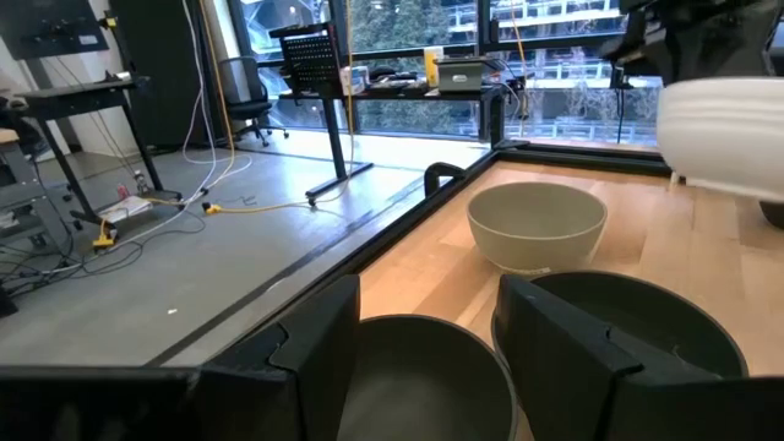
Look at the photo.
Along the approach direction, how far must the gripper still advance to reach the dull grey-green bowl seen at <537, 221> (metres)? 0.382 m.
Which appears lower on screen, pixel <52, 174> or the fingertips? The fingertips.
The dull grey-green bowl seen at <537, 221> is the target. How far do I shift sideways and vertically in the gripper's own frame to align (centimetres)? Right: 17.0 cm, down: 11.4 cm.
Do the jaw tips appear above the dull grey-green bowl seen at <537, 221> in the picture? No.
